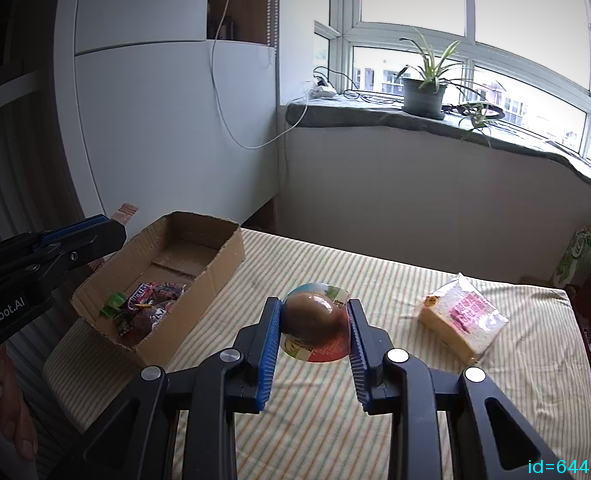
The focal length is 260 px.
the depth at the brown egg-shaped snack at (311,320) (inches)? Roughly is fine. 4 in
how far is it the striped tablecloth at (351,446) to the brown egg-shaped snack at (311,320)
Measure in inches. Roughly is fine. 8 in
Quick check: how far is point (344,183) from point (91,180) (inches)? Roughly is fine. 27 in
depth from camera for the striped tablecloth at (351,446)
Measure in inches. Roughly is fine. 7 in
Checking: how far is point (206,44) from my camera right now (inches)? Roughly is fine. 17 in
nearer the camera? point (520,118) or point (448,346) point (448,346)
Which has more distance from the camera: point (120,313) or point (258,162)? point (258,162)
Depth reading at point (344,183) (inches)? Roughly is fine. 32 in
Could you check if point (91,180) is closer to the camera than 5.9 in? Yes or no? no
